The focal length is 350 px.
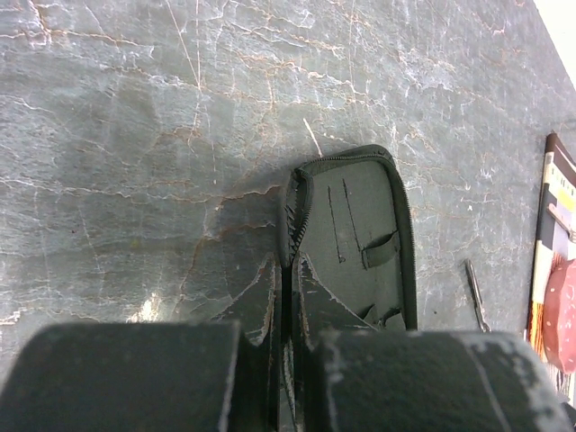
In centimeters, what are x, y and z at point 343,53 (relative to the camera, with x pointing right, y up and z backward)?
(3.7, 12.1, -25.9)

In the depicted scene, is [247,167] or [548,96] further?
[548,96]

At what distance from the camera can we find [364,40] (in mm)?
274

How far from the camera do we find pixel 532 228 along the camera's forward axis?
532 mm

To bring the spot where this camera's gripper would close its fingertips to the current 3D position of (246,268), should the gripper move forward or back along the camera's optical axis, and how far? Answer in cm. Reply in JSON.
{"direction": "forward", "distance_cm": 6.1}

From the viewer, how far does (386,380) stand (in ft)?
0.101

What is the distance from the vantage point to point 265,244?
219mm

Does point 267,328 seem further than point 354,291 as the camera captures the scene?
No

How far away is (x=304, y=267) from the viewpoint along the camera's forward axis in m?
0.128

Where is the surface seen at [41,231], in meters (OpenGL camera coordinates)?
(-0.105, -0.006, -0.146)

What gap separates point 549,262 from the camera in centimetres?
58.2

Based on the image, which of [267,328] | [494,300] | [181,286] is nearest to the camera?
[267,328]

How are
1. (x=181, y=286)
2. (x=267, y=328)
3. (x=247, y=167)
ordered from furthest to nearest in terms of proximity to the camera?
(x=247, y=167)
(x=181, y=286)
(x=267, y=328)

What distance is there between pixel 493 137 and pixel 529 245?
0.202 metres

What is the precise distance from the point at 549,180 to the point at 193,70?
58.8 centimetres

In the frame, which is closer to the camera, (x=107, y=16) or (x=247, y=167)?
(x=107, y=16)

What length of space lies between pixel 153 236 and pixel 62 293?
0.045 metres

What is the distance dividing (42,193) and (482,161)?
428mm

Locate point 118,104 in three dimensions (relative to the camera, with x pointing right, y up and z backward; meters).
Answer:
(-0.082, 0.053, -0.164)

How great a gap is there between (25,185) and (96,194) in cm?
2.6

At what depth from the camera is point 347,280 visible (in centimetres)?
25.2

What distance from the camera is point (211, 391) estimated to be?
31 millimetres

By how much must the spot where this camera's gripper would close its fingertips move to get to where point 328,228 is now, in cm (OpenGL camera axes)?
(2.6, 1.1, -8.8)

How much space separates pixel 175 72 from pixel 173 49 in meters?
0.011

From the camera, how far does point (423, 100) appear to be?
32.9 centimetres

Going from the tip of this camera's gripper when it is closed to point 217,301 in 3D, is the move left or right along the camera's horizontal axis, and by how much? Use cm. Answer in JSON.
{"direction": "left", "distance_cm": 4.1}

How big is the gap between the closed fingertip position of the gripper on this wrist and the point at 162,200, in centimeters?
7.6
